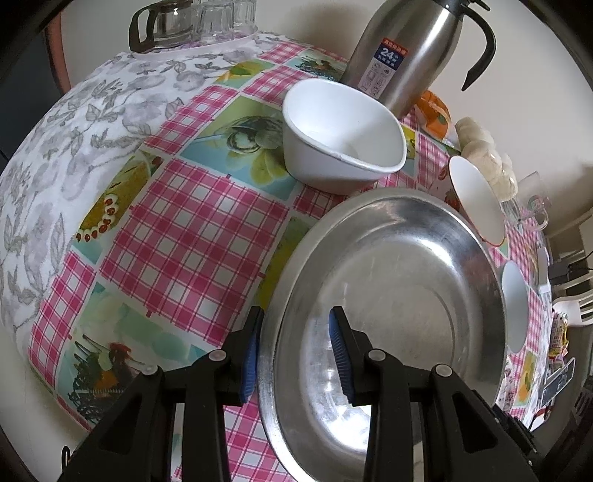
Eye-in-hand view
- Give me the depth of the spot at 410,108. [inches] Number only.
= 10.7
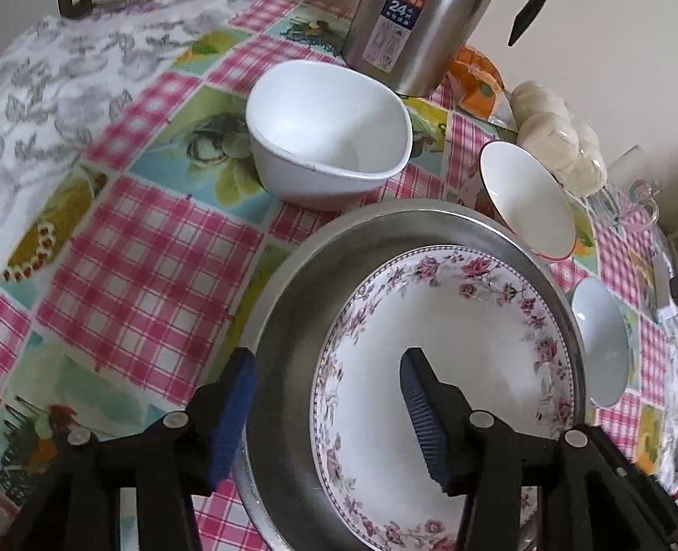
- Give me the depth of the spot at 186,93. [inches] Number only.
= 9.7
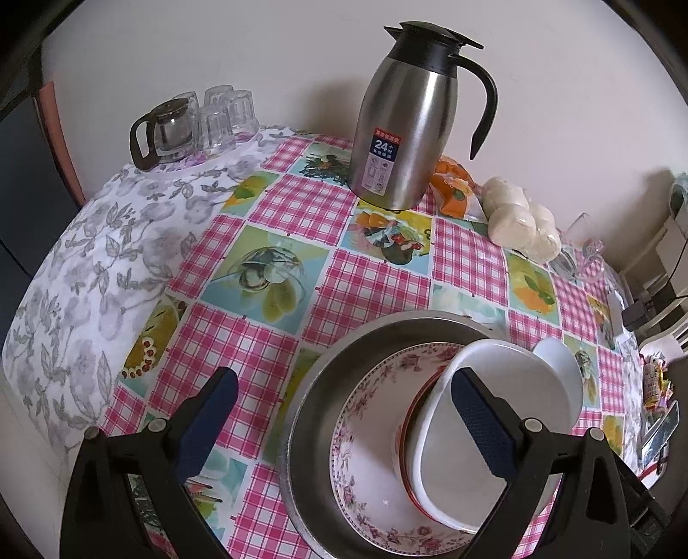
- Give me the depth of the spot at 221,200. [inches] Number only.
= 13.2
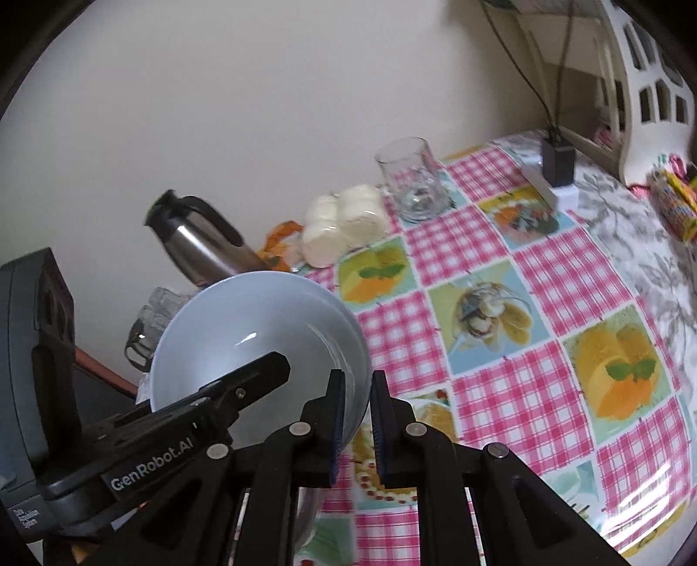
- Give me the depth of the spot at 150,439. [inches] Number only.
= 2.1
